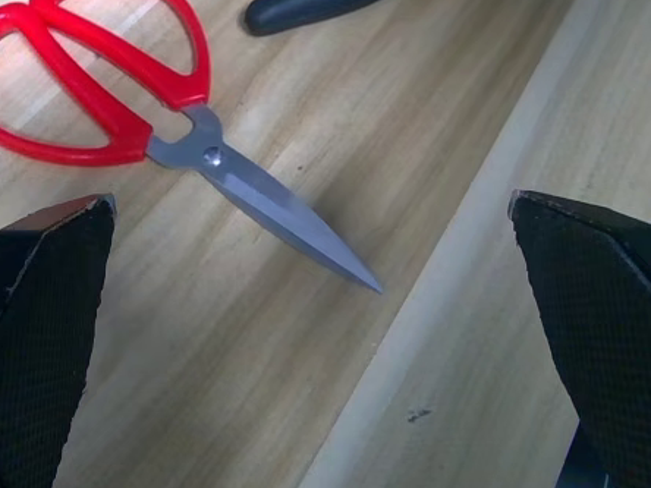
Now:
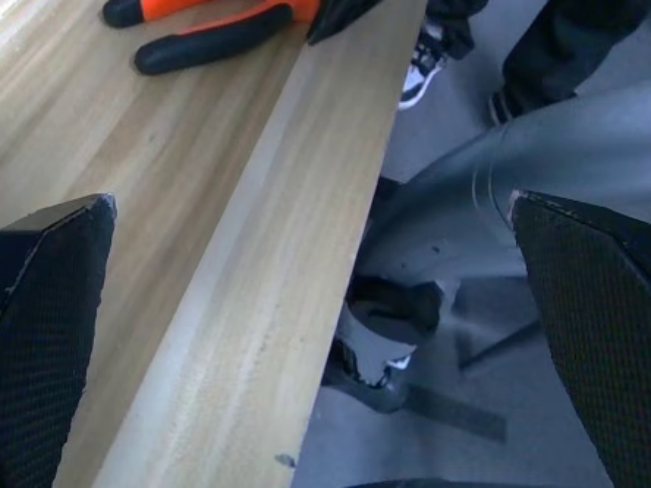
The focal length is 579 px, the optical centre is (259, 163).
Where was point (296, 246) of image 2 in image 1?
[612, 104]
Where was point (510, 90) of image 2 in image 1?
out of view
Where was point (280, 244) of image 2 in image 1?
[593, 100]
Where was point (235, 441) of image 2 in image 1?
hidden
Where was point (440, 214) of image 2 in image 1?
out of view
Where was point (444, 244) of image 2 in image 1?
out of view
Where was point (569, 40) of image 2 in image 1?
out of view
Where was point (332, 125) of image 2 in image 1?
out of view
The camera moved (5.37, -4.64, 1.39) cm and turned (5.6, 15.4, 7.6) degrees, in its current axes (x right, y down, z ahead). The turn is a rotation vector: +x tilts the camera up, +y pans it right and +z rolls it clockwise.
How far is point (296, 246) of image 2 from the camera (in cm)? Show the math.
Match in image 1: (612, 104)
Lens distortion: small
Corrected for the turn = (612, 104) rotated by (-5.6, -15.4, -7.6) degrees = (417, 133)
Disparity in x = 417 − 296 = 121 px
Pixels from centre = 417 − 259 = 158 px
Depth = (focal length × move right − pixels from centre × move ahead) ÷ disparity = (579 × 5.37 − 158 × 1.39) ÷ 121 = (3109.23 − 219.62) ÷ 121 = 2889.61 ÷ 121 = 23.9 cm
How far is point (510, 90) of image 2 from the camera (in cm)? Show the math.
Match in image 1: out of view, so can't triangulate
Depth ≈ 116.2 cm
